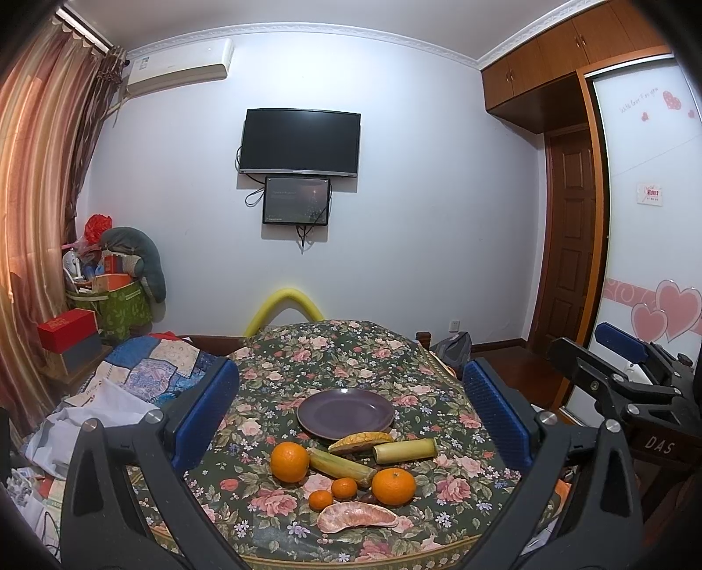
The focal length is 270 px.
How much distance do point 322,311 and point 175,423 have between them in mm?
1688

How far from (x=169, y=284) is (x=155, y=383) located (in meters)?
0.989

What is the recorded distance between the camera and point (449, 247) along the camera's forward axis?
71.93 inches

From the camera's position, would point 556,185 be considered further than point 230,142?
Yes

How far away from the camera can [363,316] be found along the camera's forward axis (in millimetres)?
1802

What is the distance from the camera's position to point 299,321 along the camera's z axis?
1715 millimetres

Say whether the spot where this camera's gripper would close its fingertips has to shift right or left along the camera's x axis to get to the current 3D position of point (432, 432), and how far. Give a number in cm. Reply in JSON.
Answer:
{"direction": "right", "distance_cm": 15.6}

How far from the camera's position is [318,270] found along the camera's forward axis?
1.682m

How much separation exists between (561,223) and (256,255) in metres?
2.337

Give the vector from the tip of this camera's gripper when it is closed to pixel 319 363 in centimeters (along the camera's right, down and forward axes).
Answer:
(-9.3, 19.7, 61.4)

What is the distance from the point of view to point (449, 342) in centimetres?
169.2

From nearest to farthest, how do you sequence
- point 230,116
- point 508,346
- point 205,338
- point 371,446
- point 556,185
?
point 371,446 < point 205,338 < point 230,116 < point 556,185 < point 508,346

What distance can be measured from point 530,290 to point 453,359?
1169 millimetres

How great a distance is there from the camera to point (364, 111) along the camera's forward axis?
152.3cm

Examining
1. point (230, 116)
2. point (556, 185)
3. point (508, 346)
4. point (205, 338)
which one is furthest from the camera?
point (508, 346)

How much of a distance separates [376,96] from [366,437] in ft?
6.206

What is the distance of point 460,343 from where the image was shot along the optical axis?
5.505ft

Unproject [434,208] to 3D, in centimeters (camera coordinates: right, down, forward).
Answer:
(56.7, -50.9, 174.5)

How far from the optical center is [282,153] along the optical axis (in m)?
1.424

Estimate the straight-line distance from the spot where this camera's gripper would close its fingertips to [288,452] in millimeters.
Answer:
294

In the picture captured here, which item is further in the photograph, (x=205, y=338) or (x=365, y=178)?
(x=365, y=178)

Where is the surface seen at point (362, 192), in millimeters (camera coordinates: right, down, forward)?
(68, -569, 1634)

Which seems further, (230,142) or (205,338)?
(230,142)

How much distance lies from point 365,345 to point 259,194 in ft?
3.814

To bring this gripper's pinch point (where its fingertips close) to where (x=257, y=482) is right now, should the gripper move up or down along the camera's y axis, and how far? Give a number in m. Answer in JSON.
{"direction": "down", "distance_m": 0.249}

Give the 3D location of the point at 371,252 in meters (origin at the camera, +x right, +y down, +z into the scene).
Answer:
(0.128, -0.195, 1.723)

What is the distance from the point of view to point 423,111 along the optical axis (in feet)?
5.204
